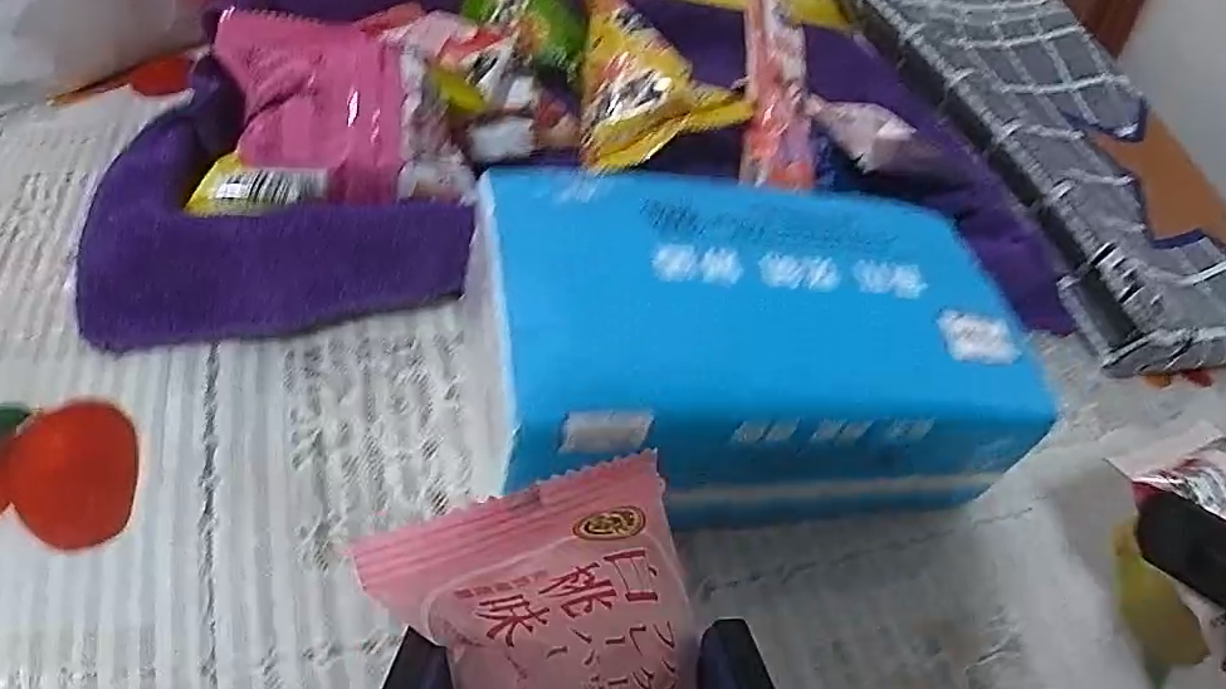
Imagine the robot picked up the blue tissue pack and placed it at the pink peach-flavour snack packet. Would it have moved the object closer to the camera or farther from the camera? closer
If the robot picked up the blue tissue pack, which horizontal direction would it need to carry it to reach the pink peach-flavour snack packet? left
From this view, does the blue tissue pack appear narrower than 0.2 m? yes
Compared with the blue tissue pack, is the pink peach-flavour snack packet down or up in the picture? down
